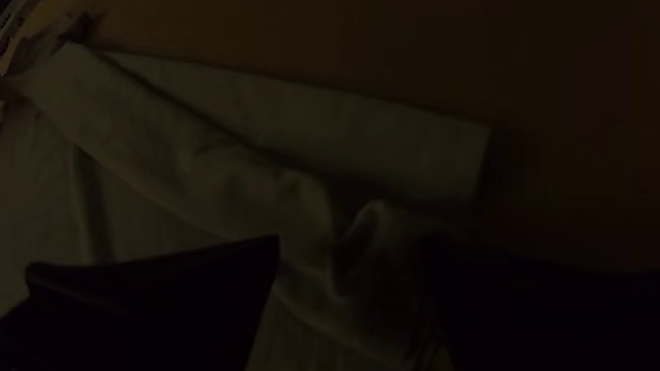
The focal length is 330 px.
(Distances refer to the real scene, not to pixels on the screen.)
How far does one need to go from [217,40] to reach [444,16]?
6.08 inches

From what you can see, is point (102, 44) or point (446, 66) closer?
point (446, 66)

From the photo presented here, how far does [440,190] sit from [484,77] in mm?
73

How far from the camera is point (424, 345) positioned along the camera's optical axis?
12.4 cm

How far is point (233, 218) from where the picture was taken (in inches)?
5.87

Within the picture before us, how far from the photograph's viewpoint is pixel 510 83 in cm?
15.3

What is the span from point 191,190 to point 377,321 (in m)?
0.11

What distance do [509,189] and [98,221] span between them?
242 mm

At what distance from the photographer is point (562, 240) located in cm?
12.4

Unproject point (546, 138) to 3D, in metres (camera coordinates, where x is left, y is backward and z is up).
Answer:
(-0.107, -0.140, 0.022)

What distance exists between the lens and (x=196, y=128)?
17.8cm

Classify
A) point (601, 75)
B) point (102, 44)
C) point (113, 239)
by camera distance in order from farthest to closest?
point (102, 44)
point (113, 239)
point (601, 75)

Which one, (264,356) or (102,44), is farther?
(102,44)

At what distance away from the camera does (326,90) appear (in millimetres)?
161

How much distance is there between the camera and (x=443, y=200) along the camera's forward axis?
13.3cm

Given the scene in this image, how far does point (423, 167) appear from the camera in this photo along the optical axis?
138mm

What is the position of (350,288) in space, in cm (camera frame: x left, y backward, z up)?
(-0.7, -12.4, -4.0)

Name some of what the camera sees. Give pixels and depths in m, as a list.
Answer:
- shirt (208, 172): 0.164 m
